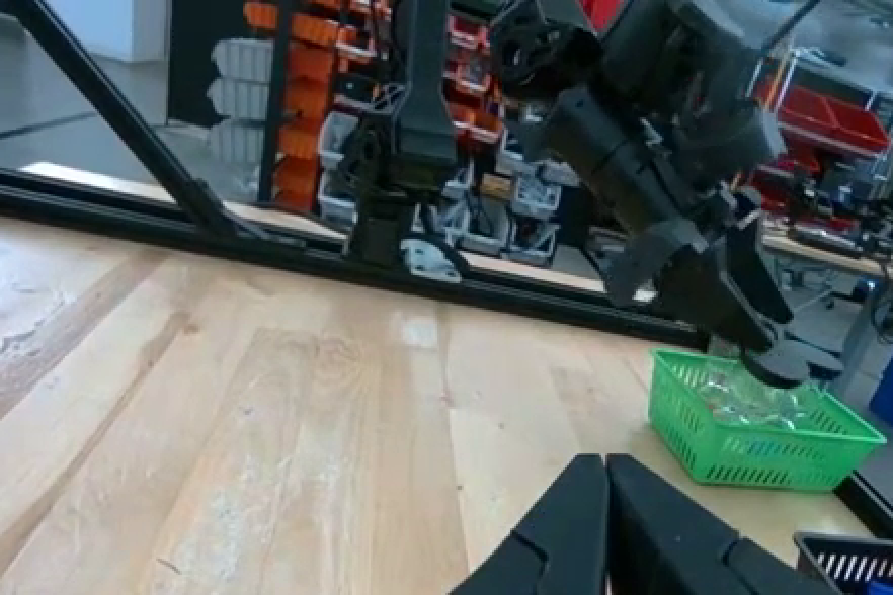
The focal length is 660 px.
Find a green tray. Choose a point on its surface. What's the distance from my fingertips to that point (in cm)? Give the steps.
Where the fingertips would meet: at (600, 479), depth ≈ 10.9 cm
Green tray: at (802, 458), depth ≈ 47.6 cm
Ahead = object depth - fingertip depth = 47.6 - 10.9 = 36.7 cm
Right of the fingertips ≈ 18.3 cm
Down from the fingertips ≈ 4.8 cm
Total distance = sqrt(ahead^2 + right^2 + down^2) = sqrt(36.7^2 + 18.3^2 + 4.8^2) = 41.3 cm
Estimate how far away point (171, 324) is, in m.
0.465
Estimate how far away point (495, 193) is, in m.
2.267
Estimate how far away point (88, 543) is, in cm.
27.7
